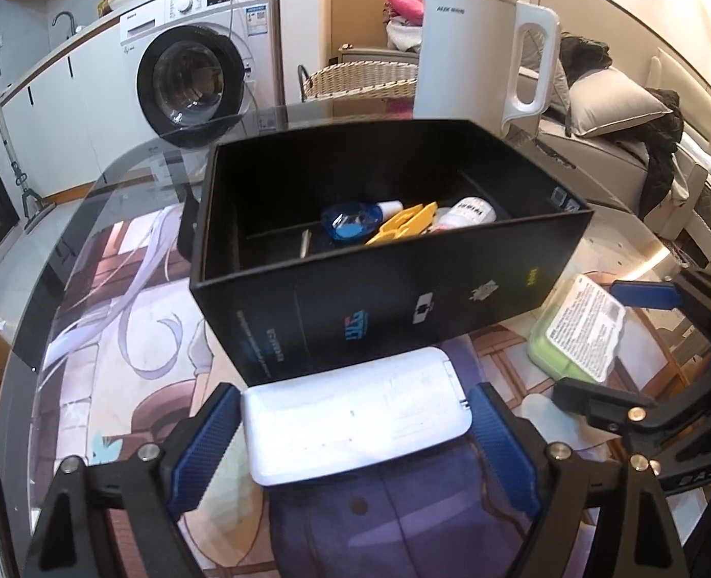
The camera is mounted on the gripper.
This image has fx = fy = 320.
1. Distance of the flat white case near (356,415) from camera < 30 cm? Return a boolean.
True
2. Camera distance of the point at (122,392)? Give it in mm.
Approx. 134 mm
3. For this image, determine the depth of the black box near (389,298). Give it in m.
Approx. 0.118 m
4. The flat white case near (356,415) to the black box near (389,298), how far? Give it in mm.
Approx. 47 mm
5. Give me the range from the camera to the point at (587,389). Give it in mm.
Approx. 112 mm
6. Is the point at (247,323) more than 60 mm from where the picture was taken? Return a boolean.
True
